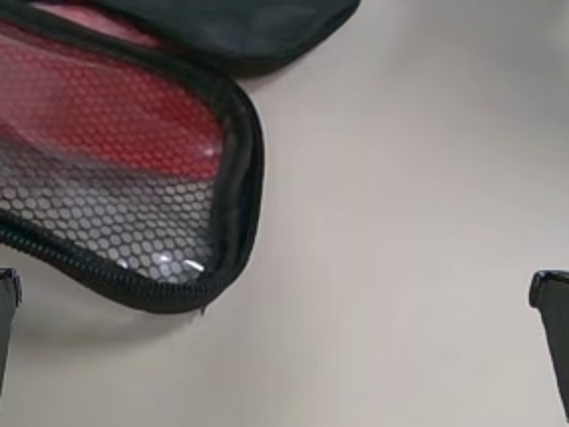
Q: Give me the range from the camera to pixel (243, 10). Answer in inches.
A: about 12.0in
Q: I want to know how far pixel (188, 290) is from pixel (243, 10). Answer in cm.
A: about 14.6cm
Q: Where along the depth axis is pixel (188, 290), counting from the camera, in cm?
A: about 19.8cm
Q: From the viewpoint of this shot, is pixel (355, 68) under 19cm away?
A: no
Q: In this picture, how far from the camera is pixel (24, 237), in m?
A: about 0.174m
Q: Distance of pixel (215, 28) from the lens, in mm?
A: about 292mm
